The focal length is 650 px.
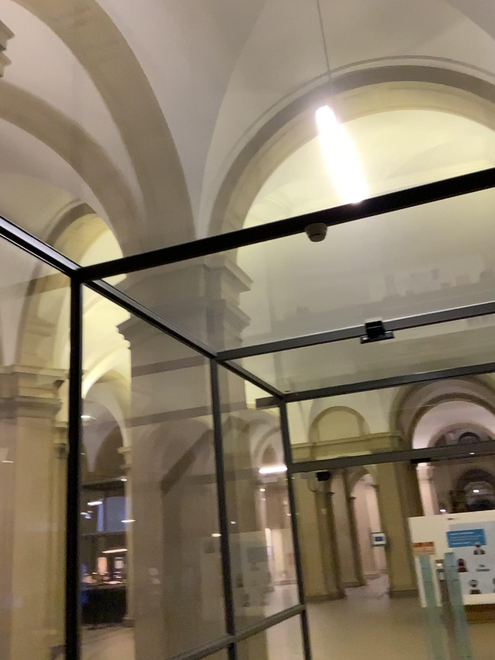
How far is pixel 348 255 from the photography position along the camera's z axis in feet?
12.2

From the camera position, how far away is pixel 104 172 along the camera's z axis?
2.73 m

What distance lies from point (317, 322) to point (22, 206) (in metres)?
2.48

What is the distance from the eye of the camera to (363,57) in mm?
2193

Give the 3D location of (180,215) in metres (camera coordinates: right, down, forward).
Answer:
(-0.33, -0.56, 3.14)

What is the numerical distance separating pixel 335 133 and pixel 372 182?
0.49 metres

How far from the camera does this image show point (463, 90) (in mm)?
2435

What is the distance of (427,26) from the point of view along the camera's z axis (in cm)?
207

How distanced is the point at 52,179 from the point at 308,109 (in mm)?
1153

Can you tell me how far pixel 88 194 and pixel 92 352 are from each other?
100 cm

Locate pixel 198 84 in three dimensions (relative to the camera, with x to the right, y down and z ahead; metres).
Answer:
(-0.17, -0.87, 2.27)

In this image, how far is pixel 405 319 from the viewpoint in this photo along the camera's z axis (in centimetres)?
490

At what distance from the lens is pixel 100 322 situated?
3612 millimetres

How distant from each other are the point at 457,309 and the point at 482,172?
198cm

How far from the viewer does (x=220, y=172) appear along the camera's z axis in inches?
111

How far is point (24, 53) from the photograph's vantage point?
2.06 meters

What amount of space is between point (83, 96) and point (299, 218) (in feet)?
4.25

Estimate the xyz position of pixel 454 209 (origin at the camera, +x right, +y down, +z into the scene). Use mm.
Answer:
(1046, -609, 3251)
